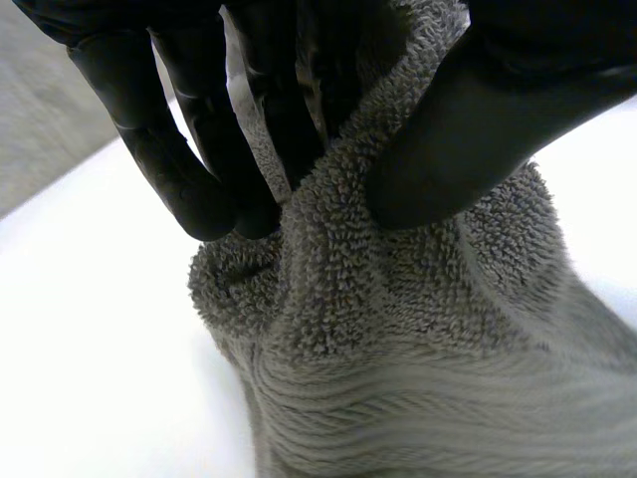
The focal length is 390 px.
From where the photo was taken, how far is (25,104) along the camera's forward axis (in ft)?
2.008

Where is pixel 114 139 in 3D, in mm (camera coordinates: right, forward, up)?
(-377, 715, 189)

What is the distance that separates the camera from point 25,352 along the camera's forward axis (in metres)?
0.382

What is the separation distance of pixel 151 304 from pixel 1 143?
0.459 metres

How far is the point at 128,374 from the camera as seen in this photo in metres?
0.323

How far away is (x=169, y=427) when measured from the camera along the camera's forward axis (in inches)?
11.02

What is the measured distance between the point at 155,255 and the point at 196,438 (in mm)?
219

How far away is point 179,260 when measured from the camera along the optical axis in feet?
1.331

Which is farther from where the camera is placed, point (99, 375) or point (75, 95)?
point (75, 95)

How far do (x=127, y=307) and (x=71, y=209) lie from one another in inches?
10.96

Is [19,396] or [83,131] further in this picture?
[83,131]

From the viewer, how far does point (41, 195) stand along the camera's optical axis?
63.8cm

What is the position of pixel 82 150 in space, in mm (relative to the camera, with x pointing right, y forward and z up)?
(-418, 683, 161)

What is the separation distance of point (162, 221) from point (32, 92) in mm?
372

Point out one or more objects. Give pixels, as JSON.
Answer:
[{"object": "towel", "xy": [398, 329]}]

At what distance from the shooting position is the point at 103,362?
0.341 meters

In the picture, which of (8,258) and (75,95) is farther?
(75,95)

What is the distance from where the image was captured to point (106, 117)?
69.8 cm
